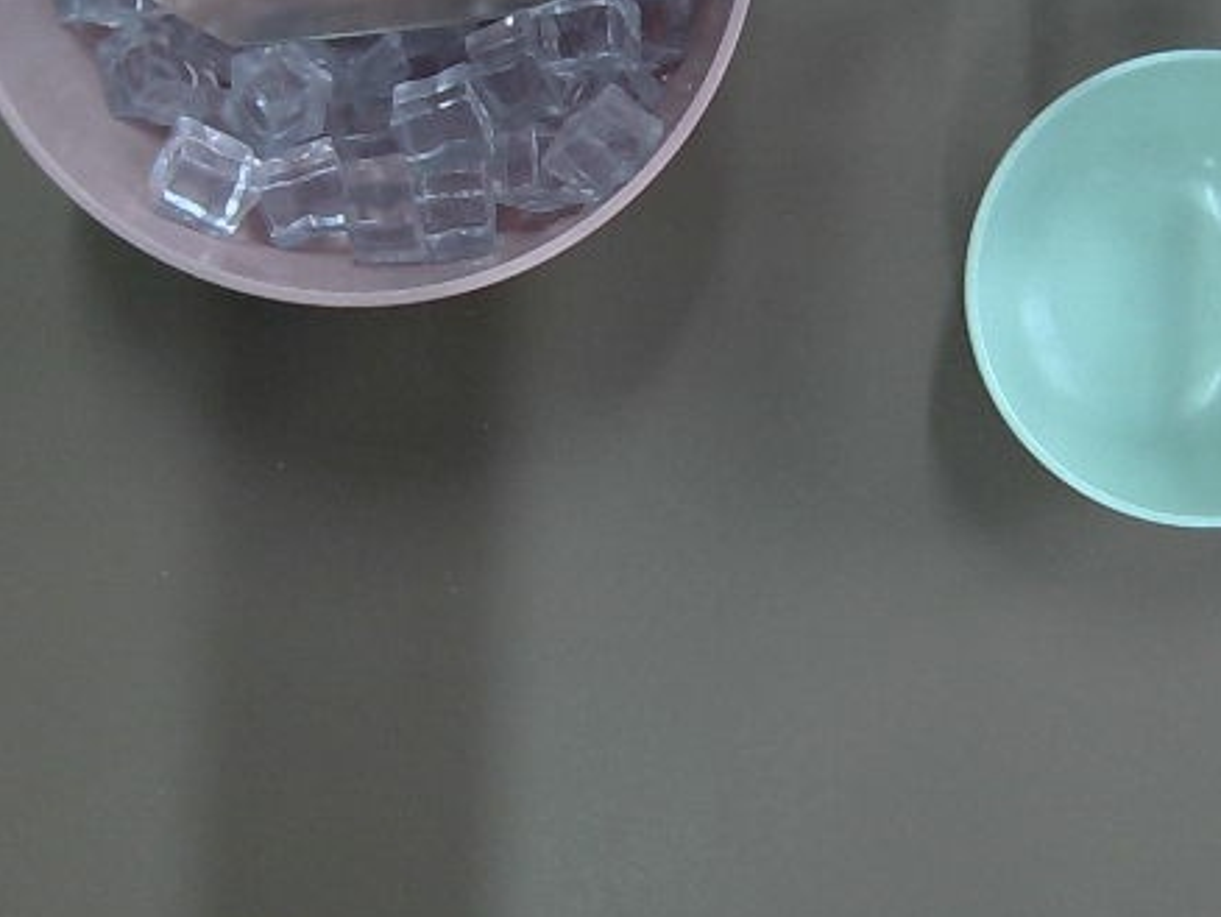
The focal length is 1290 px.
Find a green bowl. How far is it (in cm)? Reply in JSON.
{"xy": [1202, 257], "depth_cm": 41.3}
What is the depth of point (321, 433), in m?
0.408
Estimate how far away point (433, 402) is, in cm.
41.0
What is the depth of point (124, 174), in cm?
34.2
